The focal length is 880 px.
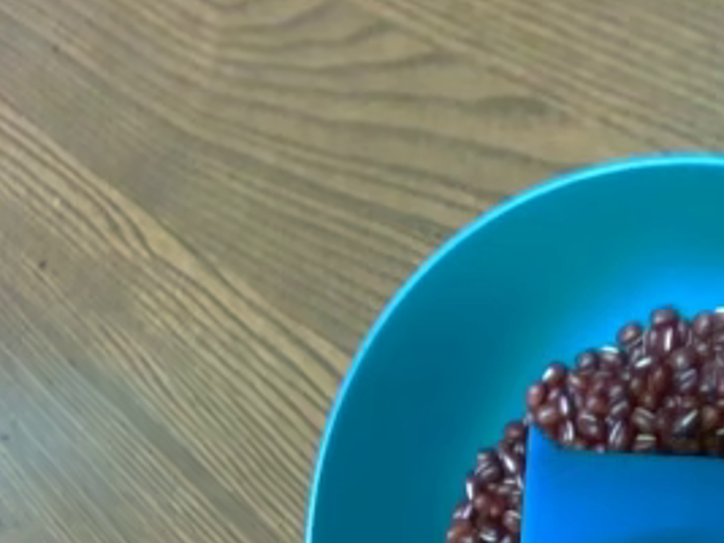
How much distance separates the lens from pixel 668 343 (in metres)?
0.216

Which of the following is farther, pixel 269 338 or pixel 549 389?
pixel 269 338

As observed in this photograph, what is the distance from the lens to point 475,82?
0.327 m

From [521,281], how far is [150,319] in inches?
9.27

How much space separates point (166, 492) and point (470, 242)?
235 mm

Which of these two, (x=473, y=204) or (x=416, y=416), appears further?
(x=473, y=204)

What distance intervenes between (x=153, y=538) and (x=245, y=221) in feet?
0.449

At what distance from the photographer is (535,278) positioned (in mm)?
212

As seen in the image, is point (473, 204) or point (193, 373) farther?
point (193, 373)

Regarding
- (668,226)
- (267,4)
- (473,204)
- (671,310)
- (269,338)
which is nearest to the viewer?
(668,226)

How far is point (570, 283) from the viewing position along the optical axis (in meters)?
0.215

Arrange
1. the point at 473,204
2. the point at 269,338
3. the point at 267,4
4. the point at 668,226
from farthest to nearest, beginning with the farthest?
the point at 267,4, the point at 269,338, the point at 473,204, the point at 668,226

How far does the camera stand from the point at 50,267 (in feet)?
1.493

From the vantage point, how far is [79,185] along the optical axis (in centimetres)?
45.4

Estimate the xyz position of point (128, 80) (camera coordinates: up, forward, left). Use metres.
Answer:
(0.089, 0.446, 0.106)

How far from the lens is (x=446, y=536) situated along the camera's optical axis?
0.230 meters

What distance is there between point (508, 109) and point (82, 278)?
226mm

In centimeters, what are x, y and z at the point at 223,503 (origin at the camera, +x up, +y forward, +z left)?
(-9.2, 36.2, 5.3)

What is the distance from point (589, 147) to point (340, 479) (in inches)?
5.84

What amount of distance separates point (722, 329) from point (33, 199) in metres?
0.365

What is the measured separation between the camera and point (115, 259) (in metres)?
0.428

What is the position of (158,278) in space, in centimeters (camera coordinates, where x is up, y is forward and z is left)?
(-0.4, 40.9, 8.6)

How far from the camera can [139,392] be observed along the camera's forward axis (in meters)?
0.402
